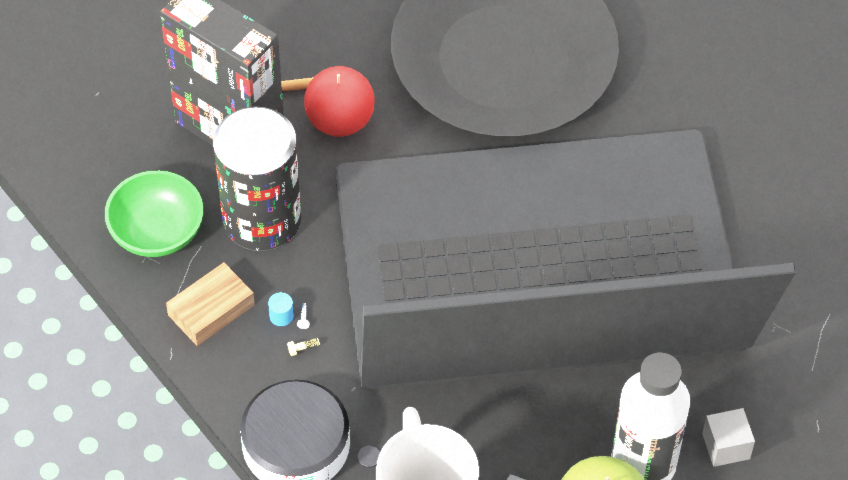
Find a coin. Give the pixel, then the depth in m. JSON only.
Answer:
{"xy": [368, 456], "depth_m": 1.854}

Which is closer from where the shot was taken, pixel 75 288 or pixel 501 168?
pixel 501 168

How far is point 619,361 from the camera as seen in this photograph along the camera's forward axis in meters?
1.90

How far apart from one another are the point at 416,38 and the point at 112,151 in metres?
0.28

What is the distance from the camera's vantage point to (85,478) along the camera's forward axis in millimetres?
2833

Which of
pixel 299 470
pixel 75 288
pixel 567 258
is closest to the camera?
pixel 299 470

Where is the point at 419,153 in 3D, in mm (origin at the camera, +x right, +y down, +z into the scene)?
(-4, -74, 2013)

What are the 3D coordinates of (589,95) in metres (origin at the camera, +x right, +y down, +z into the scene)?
(0.143, -0.125, 2.023)

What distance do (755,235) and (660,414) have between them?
0.28m

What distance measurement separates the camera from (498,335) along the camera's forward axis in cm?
178.4

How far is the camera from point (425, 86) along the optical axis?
2.03 metres

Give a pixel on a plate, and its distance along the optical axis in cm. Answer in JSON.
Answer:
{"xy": [505, 60], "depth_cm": 206.2}

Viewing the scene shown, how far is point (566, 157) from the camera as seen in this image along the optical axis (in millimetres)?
1998

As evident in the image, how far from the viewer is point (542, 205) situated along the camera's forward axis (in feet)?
6.47

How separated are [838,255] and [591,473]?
1.084 feet

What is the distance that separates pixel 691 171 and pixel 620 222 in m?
0.08

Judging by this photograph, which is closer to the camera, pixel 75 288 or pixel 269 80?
pixel 269 80

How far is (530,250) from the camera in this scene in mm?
1946

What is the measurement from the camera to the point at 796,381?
1.90 metres
